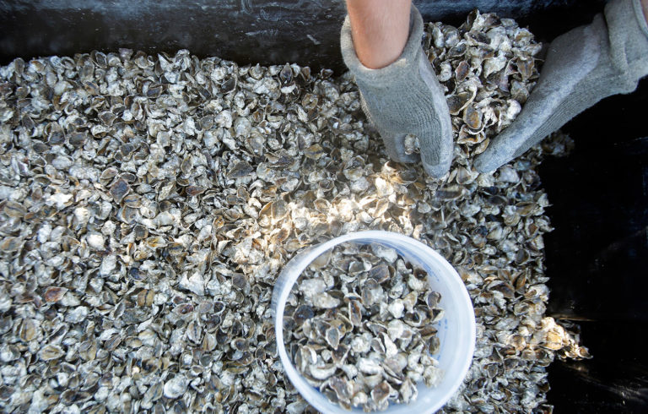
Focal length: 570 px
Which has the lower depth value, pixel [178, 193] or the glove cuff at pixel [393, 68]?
glove cuff at pixel [393, 68]
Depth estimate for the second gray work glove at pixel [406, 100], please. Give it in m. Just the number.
0.673
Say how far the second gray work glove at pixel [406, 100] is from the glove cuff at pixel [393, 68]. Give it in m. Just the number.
0.064
